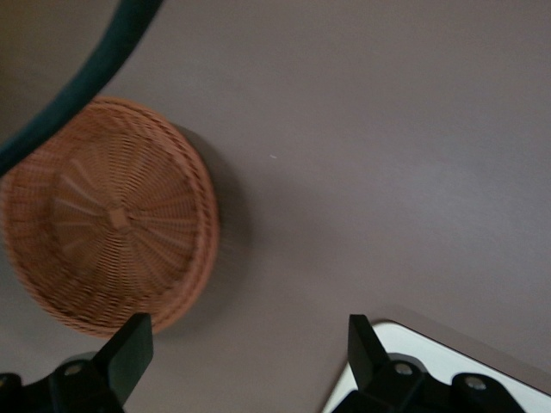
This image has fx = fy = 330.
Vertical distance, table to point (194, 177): 0.06 m.
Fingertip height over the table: 0.25 m.
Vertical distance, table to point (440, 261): 0.00 m.
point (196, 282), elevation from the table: 0.06 m.
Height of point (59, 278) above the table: 0.03 m.
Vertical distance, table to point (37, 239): 0.03 m.
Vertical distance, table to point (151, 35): 0.00 m.
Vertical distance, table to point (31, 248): 0.04 m.
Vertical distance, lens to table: 0.40 m.
